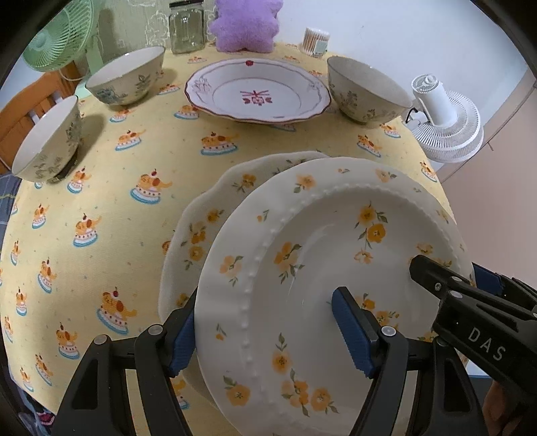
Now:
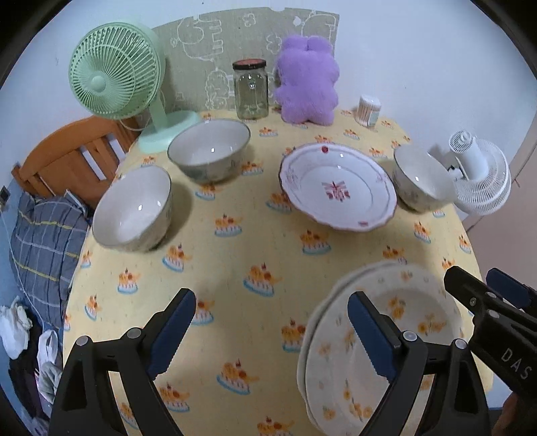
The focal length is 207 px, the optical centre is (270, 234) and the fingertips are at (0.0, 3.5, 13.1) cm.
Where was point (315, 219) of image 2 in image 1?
[214, 112]
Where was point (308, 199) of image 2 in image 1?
[217, 102]
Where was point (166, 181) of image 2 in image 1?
[72, 102]
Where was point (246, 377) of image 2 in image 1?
[123, 310]
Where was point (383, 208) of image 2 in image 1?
[311, 108]
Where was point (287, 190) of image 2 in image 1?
[190, 93]
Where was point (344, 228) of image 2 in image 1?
[247, 118]
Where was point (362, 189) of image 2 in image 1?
[289, 96]
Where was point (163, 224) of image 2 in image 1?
[65, 144]
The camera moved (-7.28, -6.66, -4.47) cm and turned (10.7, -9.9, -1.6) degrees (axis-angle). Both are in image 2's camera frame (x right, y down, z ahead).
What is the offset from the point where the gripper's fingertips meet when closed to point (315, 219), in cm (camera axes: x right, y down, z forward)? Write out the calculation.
Same point in image 1: (214, 112)
Lens distortion: too large to triangulate
Depth by eye ≈ 23.8 cm
Right of the camera = (x - centre x) * depth / focal length = (315 - 270) * 23.8 / 207 = 5.2 cm
Down from the camera = (y - centre y) * depth / focal length = (219 - 234) * 23.8 / 207 = -1.7 cm
Offset = (right, down, depth) - fingertips = (5.2, -1.7, 23.8) - (0.0, 3.5, 13.1) = (5.2, -5.2, 10.7) cm
Between the fingers? no
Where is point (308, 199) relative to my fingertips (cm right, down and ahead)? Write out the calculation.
Same point in image 1: (217, 102)
Lens distortion: too large to triangulate
Depth by eye ≈ 28.4 cm
Right of the camera = (x - centre x) * depth / focal length = (308 - 270) * 28.4 / 207 = 5.2 cm
Down from the camera = (y - centre y) * depth / focal length = (199 - 234) * 28.4 / 207 = -4.8 cm
Offset = (right, down, depth) - fingertips = (5.2, -4.8, 28.4) - (0.0, 3.5, 13.1) = (5.2, -8.3, 15.3) cm
Between the fingers? no
